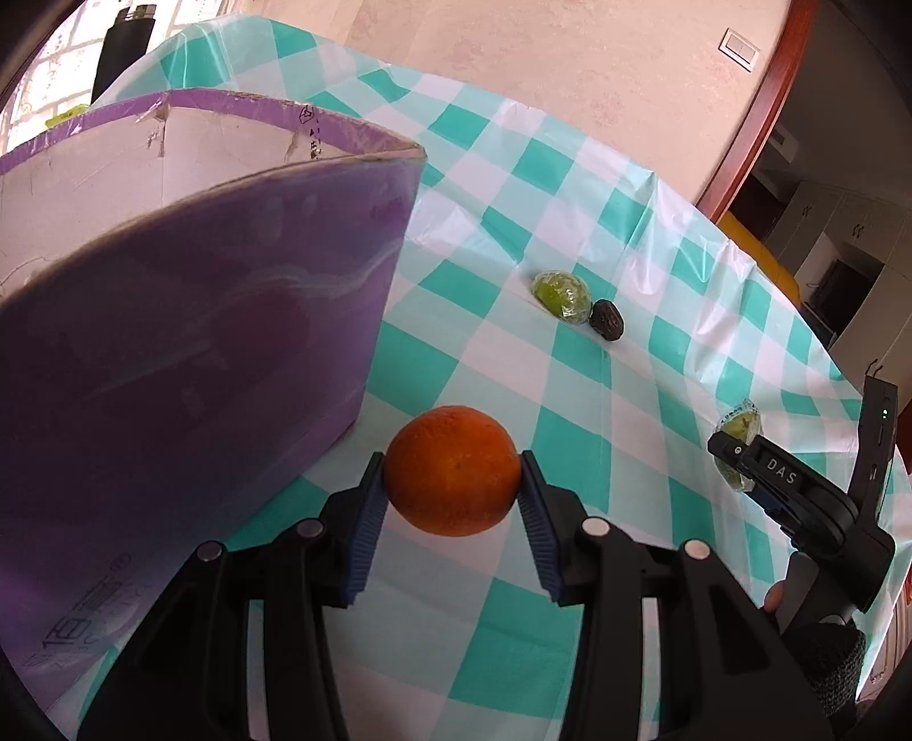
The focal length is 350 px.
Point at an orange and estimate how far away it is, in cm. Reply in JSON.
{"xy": [451, 467], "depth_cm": 9.9}
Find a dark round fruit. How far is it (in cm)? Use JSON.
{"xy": [606, 320], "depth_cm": 29.8}
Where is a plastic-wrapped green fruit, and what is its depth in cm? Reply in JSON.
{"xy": [565, 294], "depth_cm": 29.4}
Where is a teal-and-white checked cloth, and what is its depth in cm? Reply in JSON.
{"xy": [454, 647], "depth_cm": 10.3}
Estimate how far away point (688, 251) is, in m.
0.345
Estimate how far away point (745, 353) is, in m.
0.334
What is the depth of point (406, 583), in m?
0.116
